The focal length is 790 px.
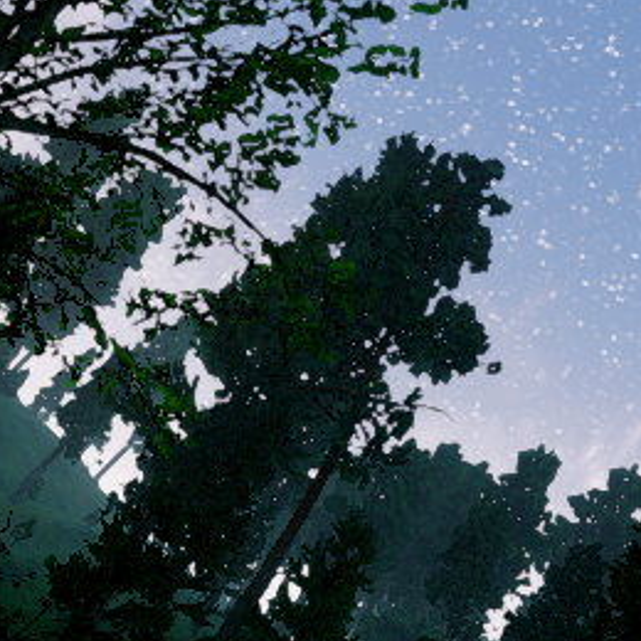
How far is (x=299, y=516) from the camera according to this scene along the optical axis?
230 feet

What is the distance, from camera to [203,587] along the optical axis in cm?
6191

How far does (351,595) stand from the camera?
56092mm

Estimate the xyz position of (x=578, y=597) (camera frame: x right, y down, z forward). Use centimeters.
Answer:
(2325, 2493, 6909)

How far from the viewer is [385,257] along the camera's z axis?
244ft

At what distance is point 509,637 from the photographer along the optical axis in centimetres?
6914

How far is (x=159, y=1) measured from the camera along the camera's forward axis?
53.9 ft

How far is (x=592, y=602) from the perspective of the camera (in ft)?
232

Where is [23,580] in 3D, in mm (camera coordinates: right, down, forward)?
(-27391, 24247, 73494)

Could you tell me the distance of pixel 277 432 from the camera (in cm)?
6943

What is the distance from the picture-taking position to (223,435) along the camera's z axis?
69789 mm
